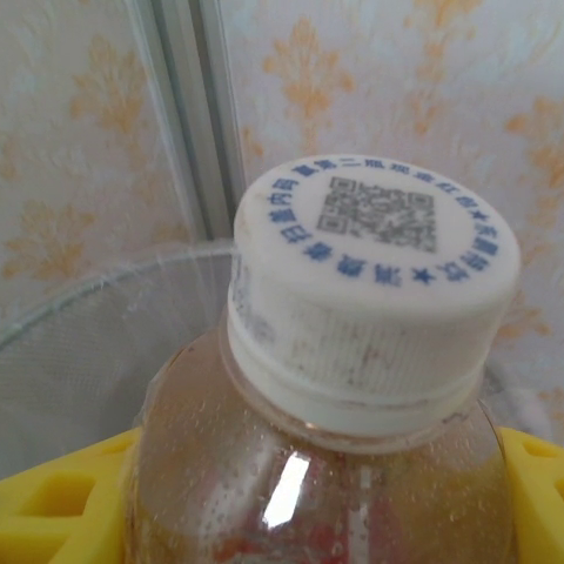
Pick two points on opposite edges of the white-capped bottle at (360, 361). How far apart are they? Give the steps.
Physical size ~ 4.9 cm
Endpoints: (174, 357), (483, 365)
Size in the image = sqrt((483 - 174)**2 + (365 - 357)**2) = 309 px
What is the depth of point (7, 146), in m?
0.221
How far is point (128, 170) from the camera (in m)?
0.290
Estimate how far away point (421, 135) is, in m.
0.247
